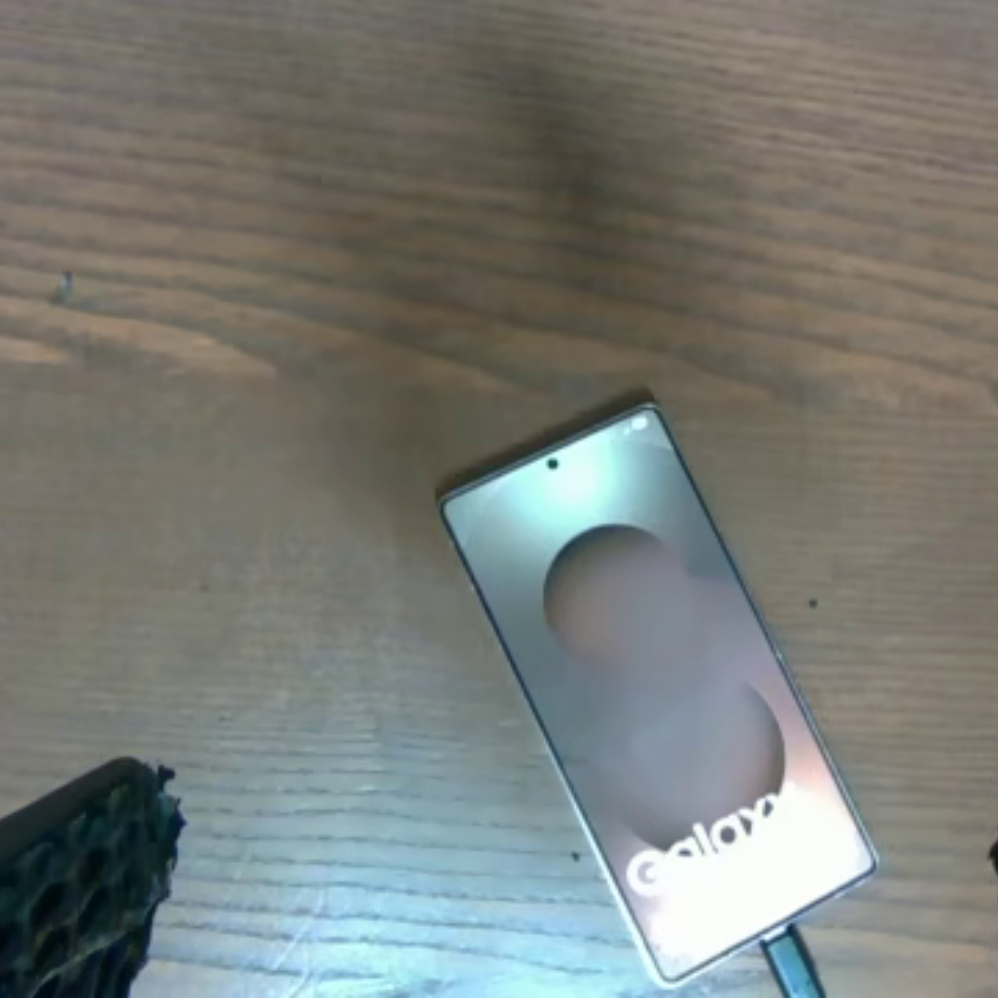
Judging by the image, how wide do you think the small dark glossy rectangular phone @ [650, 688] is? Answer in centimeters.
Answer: 7.4 cm
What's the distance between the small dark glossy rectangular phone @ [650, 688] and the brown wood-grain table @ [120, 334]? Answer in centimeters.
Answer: 19.6 cm
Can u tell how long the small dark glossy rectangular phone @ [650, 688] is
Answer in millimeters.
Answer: 161 mm
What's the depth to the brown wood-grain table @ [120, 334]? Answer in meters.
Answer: 0.276 m
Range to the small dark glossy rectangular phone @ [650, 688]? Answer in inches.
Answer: 10.8 in
